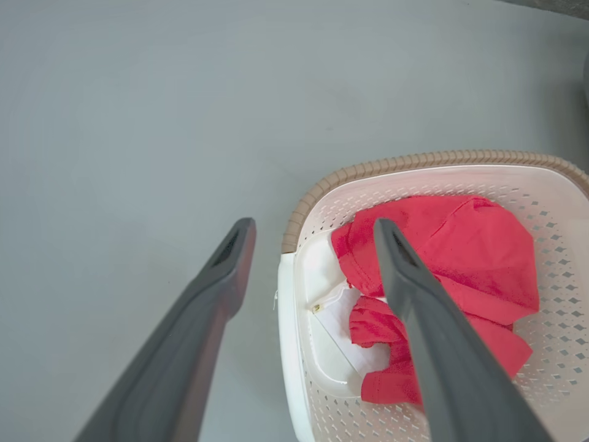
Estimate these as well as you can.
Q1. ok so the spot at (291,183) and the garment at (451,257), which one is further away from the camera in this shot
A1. The more distant is the spot at (291,183).

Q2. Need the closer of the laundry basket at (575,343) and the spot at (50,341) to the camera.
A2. The laundry basket at (575,343) sits closer.

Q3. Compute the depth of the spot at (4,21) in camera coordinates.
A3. Approximately 33.9 centimeters.

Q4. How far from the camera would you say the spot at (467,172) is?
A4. It's roughly 25.4 centimeters from the lens.

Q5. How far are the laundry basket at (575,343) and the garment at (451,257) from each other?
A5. About 13.9 centimeters, straight-line.

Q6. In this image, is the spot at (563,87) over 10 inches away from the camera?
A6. Yes.

